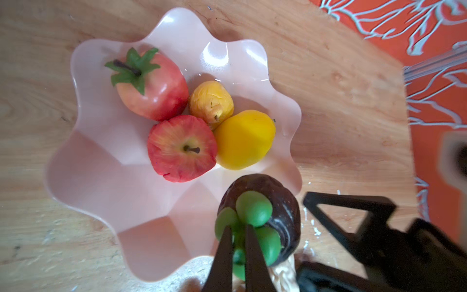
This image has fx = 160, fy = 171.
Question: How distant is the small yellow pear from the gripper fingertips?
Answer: About 5.1 inches.

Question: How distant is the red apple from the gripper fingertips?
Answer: About 3.4 inches.

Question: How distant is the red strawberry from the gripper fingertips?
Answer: About 4.9 inches.

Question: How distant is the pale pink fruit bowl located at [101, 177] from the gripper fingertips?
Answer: About 5.0 inches.

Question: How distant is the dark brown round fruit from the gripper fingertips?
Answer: About 1.3 inches.

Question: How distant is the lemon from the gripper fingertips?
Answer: About 4.1 inches.

